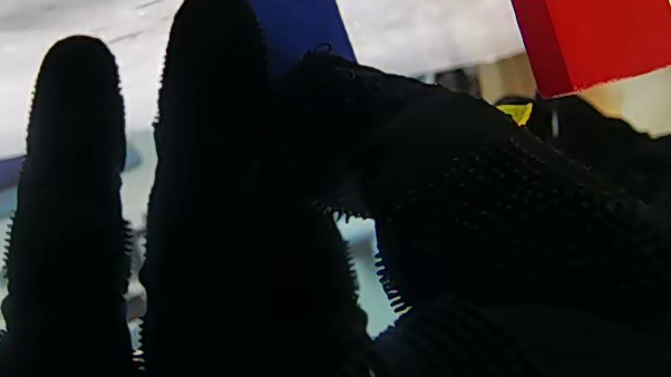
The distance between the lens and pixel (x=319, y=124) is 8.8 cm.
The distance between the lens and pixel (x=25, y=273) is 10.5 cm.
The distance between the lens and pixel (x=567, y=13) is 8.9 cm.
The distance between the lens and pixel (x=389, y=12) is 25.6 cm.
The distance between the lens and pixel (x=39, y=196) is 10.6 cm.
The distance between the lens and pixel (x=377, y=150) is 8.0 cm.
